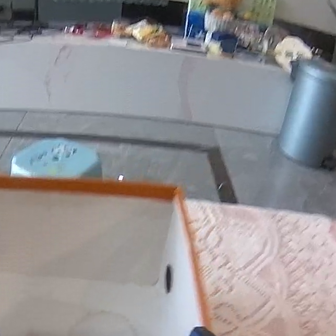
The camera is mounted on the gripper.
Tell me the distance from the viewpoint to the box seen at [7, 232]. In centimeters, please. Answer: about 29.4cm
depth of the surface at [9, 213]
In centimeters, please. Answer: about 28.7cm
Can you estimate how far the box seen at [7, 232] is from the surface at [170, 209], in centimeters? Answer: about 13.3cm
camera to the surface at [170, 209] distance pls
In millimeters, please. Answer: about 303mm
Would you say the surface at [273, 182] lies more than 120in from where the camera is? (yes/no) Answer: no
